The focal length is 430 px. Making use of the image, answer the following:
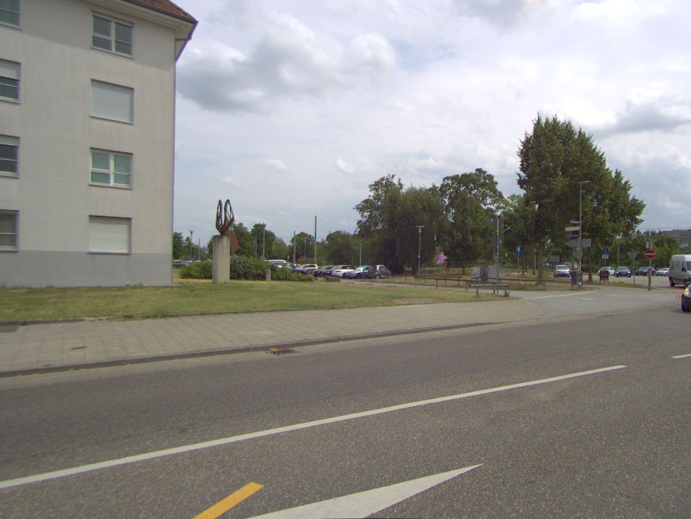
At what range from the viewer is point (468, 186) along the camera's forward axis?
57.8 metres

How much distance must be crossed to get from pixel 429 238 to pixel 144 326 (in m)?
42.9

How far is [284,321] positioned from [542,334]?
6.06m

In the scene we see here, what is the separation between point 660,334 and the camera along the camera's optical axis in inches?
355

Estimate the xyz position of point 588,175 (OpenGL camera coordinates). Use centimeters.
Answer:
(1667, 552, -2811)

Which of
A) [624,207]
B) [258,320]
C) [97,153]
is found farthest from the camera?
[624,207]

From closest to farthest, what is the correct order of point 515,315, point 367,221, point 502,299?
1. point 515,315
2. point 502,299
3. point 367,221

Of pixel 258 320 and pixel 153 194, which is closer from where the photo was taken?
pixel 258 320

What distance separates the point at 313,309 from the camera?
13.0 metres

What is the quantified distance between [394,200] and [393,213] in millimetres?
2960

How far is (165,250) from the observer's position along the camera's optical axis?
19871 mm

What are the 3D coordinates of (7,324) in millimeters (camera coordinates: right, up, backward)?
(-7246, -1338, -9710)

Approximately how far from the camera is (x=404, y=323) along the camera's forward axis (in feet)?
35.1

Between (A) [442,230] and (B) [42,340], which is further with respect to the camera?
(A) [442,230]

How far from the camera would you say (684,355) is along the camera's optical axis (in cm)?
694

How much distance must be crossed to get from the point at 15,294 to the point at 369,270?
31.2 meters

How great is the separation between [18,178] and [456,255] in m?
40.0

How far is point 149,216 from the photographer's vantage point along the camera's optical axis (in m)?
19.5

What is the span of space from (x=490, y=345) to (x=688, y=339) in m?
4.38

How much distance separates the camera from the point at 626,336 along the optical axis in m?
8.98

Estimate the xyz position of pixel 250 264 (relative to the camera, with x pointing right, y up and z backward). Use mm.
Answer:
(-6892, -319, -31605)

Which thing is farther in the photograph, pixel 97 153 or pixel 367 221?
pixel 367 221

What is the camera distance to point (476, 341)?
856cm
